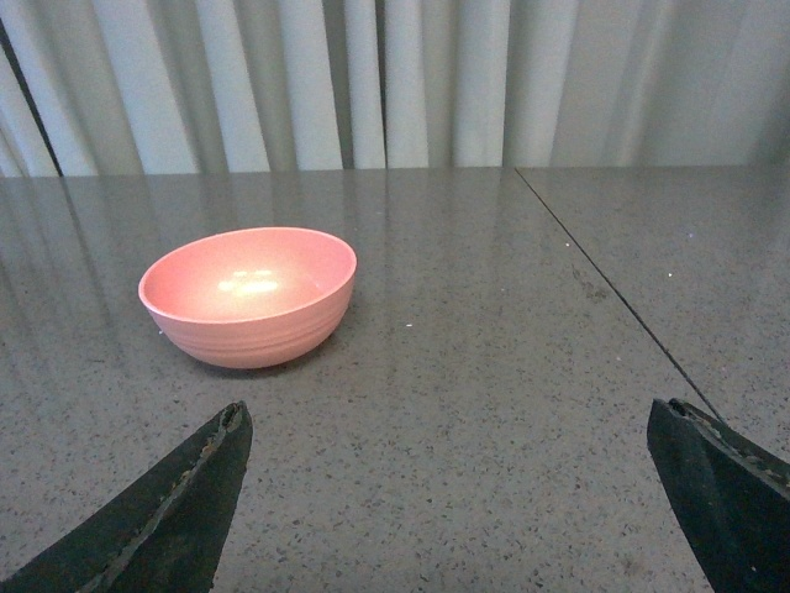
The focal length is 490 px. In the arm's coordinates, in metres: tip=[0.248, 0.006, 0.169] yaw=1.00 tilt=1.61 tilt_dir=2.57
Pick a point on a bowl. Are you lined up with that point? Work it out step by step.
Bowl: pixel (251, 297)
Where the gripper would land if lowered straight down: below the image
Offset right in the image ≈ -0.122 m
Offset up in the image ≈ 0.253 m
Image right, in the arm's axes = (cos(yaw), sin(yaw)) = (cos(1.00), sin(1.00)) = (0.540, 0.841)
Image up, in the arm's axes = (-sin(yaw), cos(yaw)) = (-0.841, 0.540)
Move = offset right × image right + offset up × image up = -0.122 × (0.540, 0.841) + 0.253 × (-0.841, 0.540) = (-0.279, 0.034) m
Target = tip + move = (0.248, 0.006) + (-0.279, 0.034) = (-0.031, 0.040) m
Length of the move = √((-0.279)² + 0.034²) = 0.281 m
Lined up (within 0.02 m)? 0.281 ≥ 0.02, so no
